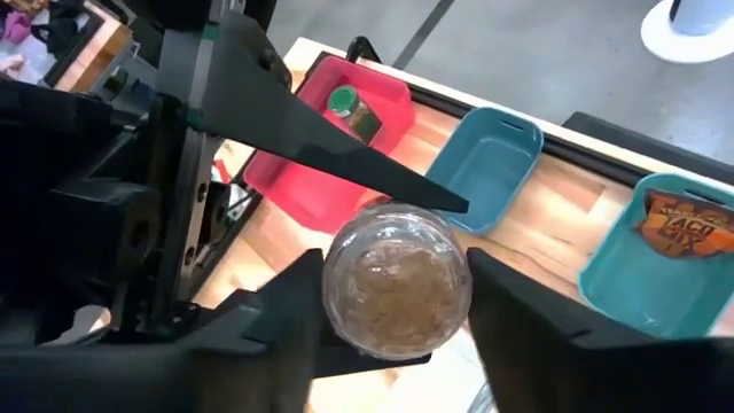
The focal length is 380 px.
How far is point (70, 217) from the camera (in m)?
0.082
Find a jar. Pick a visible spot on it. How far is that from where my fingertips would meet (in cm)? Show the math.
Where the fingertips would meet: pixel (401, 268), depth ≈ 10.9 cm
Jar: pixel (396, 270), depth ≈ 8.7 cm
Ahead = object depth − fingertip depth = 8.7 − 10.9 = -2.2 cm
Right of the fingertips ≈ -0.3 cm
Down from the fingertips ≈ -0.3 cm
Distance = √(ahead² + right² + down²) = √((-2.2)² + (-0.3)² + (-0.3)²) = 2.2 cm
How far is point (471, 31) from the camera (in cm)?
165.7
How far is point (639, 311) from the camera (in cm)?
37.9
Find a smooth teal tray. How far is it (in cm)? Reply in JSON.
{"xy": [663, 294], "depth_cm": 37.6}
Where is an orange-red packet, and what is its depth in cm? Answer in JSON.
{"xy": [686, 227], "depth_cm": 32.8}
